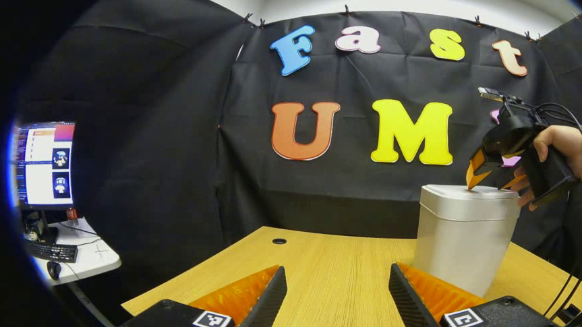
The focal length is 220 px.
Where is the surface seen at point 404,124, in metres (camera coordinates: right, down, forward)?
(0.444, -0.188, 0.765)

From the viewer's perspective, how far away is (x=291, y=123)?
89.9cm

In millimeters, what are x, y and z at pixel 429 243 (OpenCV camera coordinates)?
(249, 167, 310)

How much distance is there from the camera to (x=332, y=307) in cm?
33.2

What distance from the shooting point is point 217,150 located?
3.088 ft

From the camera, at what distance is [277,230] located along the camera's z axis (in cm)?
83.8

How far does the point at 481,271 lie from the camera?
0.226 metres

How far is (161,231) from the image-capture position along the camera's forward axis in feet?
2.221

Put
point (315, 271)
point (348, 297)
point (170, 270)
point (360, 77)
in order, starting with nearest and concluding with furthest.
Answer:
point (348, 297) < point (315, 271) < point (170, 270) < point (360, 77)

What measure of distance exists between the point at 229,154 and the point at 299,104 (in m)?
0.396

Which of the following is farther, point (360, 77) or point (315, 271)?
point (360, 77)

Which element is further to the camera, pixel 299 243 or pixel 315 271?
pixel 299 243

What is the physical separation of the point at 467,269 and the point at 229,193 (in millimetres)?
898

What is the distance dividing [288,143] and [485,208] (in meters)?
0.746

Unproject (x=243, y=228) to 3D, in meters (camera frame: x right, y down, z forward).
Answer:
(-0.219, 0.318, 0.899)

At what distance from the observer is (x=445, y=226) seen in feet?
0.881

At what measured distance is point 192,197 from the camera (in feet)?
2.695

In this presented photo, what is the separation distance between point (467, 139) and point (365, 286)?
76.4 centimetres

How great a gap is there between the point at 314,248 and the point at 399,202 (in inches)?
14.73

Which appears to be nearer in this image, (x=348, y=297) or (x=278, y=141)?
(x=348, y=297)

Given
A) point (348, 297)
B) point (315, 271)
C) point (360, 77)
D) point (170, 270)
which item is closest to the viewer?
point (348, 297)

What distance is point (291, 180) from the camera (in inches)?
33.78

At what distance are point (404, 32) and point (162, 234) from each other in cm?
149.7
